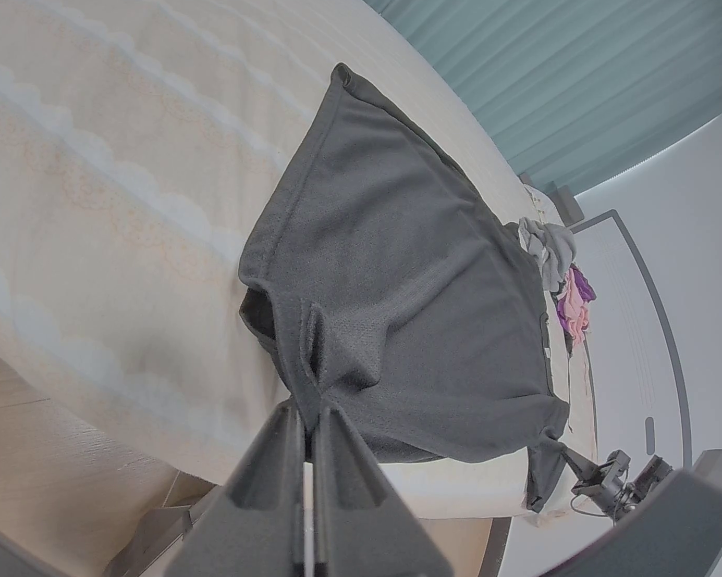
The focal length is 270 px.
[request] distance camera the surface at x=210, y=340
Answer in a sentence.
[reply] The surface at x=210, y=340 is at a depth of 0.102m.
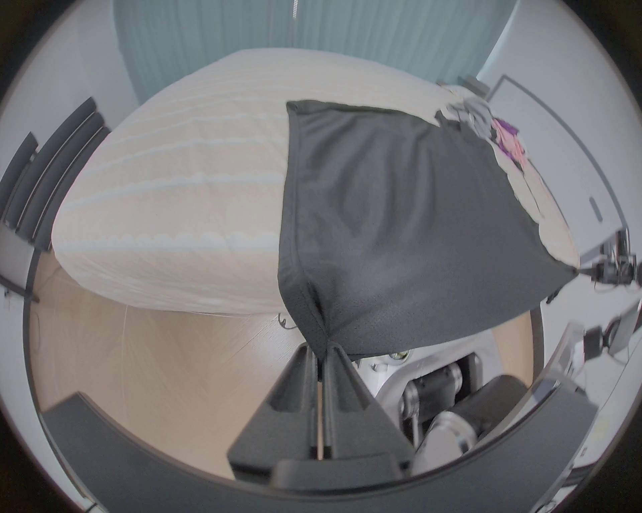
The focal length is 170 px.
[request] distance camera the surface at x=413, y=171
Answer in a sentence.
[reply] The surface at x=413, y=171 is at a depth of 0.216m.
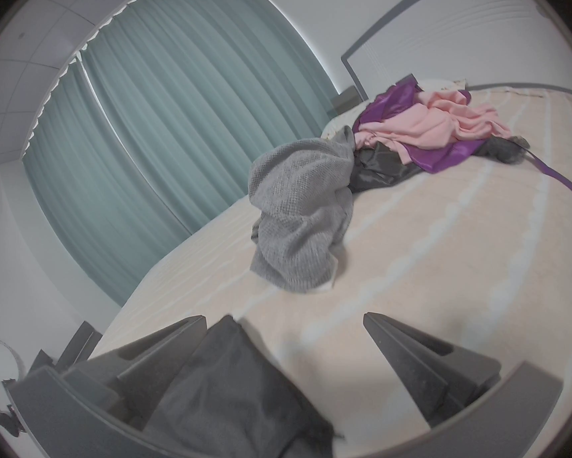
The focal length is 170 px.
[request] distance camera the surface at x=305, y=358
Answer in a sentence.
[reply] The surface at x=305, y=358 is at a depth of 0.107m.
